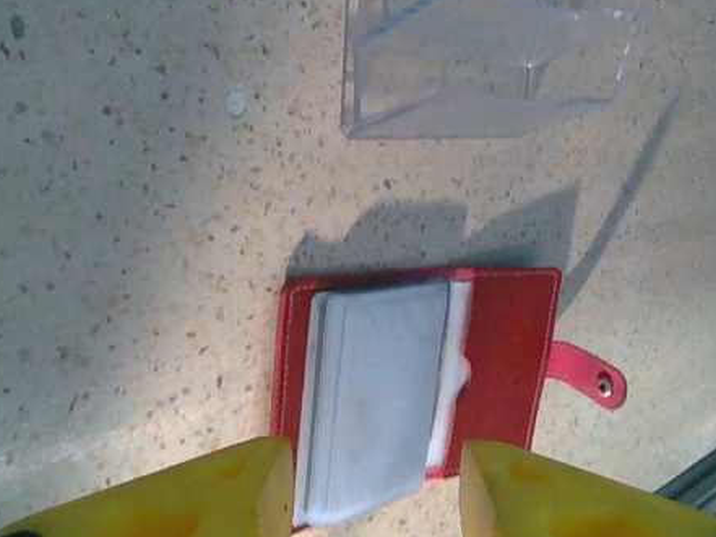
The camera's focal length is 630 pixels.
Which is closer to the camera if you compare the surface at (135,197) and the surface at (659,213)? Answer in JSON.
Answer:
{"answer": "surface at (135,197)"}
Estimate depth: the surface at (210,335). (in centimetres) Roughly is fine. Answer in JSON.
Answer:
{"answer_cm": 21}
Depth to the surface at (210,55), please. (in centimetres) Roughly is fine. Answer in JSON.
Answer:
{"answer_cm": 19}
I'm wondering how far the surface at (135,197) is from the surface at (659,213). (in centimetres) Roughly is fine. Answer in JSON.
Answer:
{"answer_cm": 34}
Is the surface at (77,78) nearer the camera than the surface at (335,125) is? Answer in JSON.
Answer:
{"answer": true}
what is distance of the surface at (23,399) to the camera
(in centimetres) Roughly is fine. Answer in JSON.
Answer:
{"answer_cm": 18}
